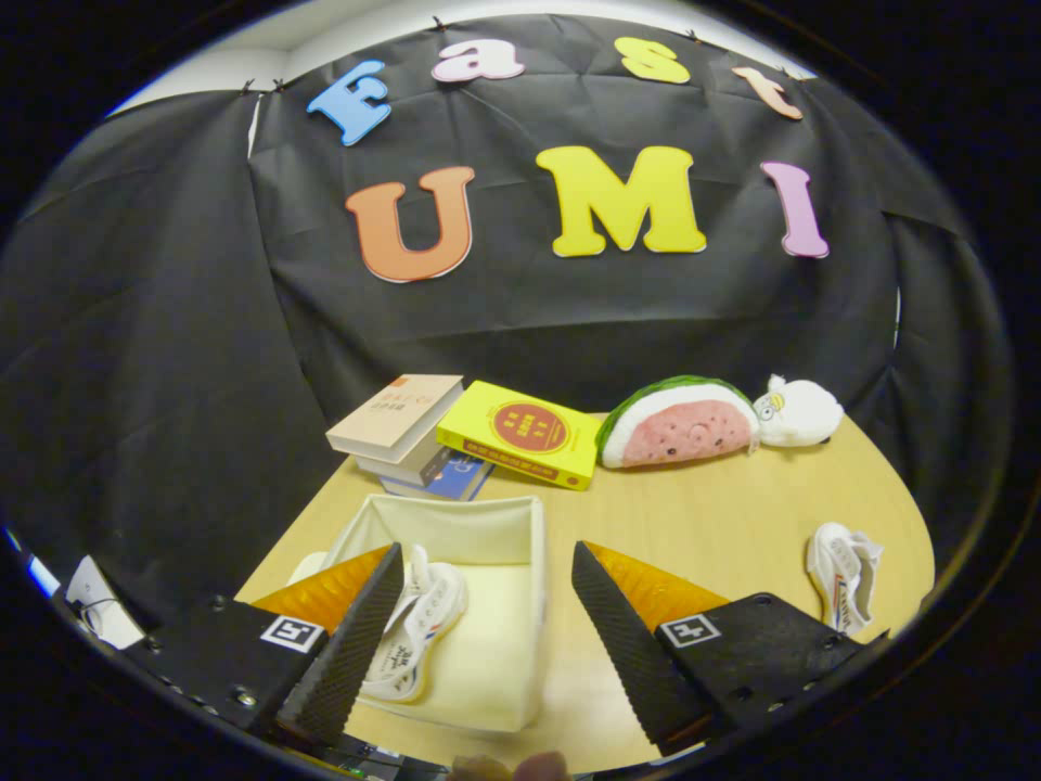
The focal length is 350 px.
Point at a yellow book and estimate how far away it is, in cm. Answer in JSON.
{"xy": [522, 432], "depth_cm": 57.8}
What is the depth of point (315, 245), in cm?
74.7
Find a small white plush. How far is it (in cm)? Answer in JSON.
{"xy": [782, 408], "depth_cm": 48.1}
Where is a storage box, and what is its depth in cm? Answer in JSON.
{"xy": [478, 535], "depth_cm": 36.2}
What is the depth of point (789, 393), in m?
0.481
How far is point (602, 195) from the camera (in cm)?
61.4
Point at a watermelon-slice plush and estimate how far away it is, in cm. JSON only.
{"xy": [685, 419], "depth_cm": 50.0}
